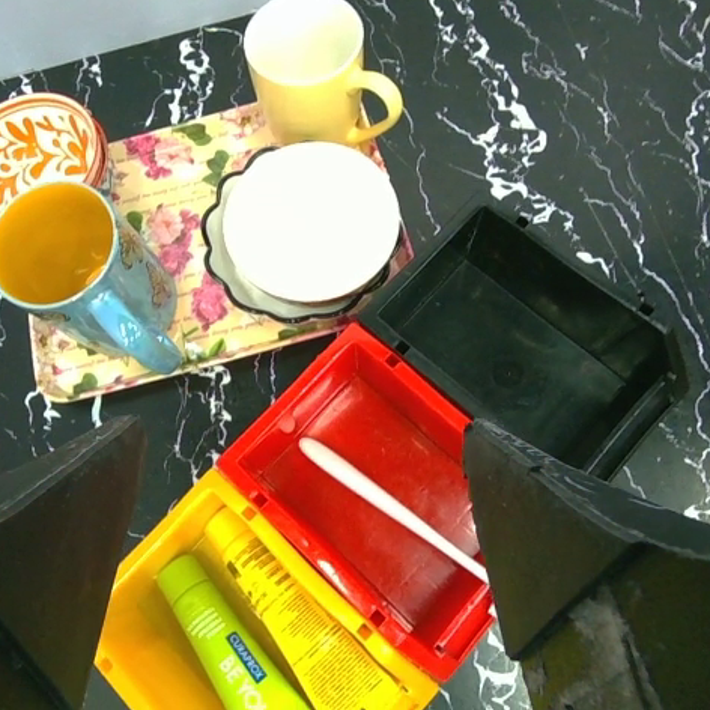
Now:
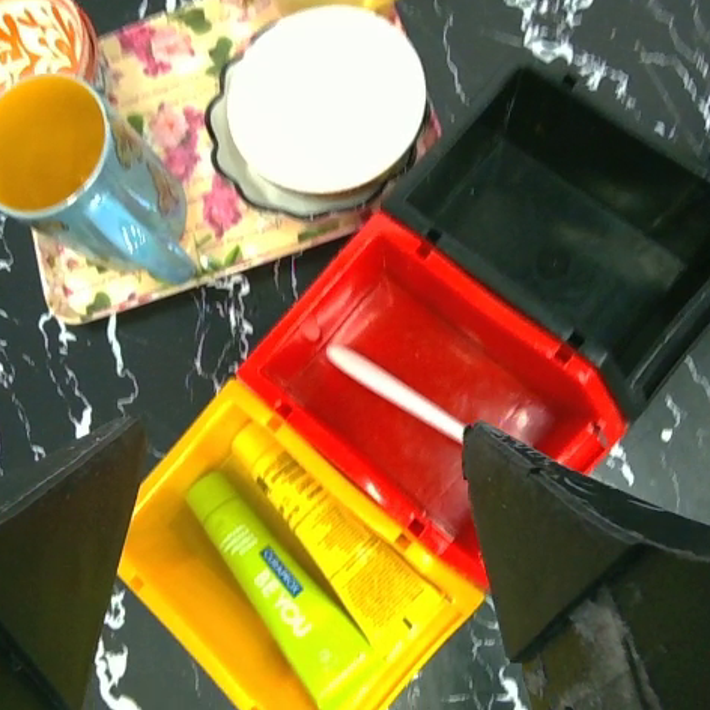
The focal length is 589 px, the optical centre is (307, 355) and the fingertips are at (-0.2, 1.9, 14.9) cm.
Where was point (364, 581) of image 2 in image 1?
[326, 669]
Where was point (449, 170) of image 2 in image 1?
[417, 287]
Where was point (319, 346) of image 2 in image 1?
[293, 438]
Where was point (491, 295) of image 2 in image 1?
[451, 403]
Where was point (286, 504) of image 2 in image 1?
[255, 590]
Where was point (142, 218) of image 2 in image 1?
[137, 312]
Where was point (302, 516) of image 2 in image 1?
[270, 602]
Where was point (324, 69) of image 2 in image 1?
[312, 194]
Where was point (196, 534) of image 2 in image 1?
[165, 617]
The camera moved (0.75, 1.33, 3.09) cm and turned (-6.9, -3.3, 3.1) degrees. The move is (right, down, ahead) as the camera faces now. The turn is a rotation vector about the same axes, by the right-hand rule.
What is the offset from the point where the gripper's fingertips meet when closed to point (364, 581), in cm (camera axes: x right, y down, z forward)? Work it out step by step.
Same point in image 1: (326, 669)
Lens distortion: small
Corrected for the turn = (326, 669) rotated by (6.9, 3.3, -3.1) degrees = (372, 582)
Parallax in x = 372 - 364 = 8 px, too small to triangulate
Depth by eye ≈ 32.2 cm
Right of the camera = (x - centre x) · depth / focal length = (364 - 307) · 32.2 / 589 = 3.1 cm
Down from the camera = (y - centre y) · depth / focal length = (581 - 355) · 32.2 / 589 = 12.4 cm
Offset = (right, down, depth) - fingertips = (3.1, 12.4, 32.2) - (-0.2, 1.9, 14.9) = (3.3, 10.5, 17.3) cm
Between the fingers? no
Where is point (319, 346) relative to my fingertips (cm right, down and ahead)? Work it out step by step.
Same point in image 1: (293, 438)
Lens distortion: small
Corrected for the turn = (293, 438) rotated by (6.9, 3.3, -3.1) degrees = (329, 366)
Parallax in y = 366 - 346 = 20 px
Pixels from centre = 366 - 355 = 11 px
Depth = (focal length · move down - pixels from centre · move ahead) / parallax = (589 · 1.33 - 11 · 3.09) / 20 = (783.37 - 33.99) / 20 = 749.38 / 20 = 37.5 cm
Right of the camera = (x - centre x) · depth / focal length = (319 - 307) · 37.5 / 589 = 0.8 cm
Down from the camera = (y - centre y) · depth / focal length = (346 - 355) · 37.5 / 589 = -0.6 cm
Offset = (right, down, depth) - fingertips = (0.8, -0.6, 37.5) - (-0.2, 1.9, 14.9) = (1.0, -2.5, 22.6) cm
Between the fingers? no
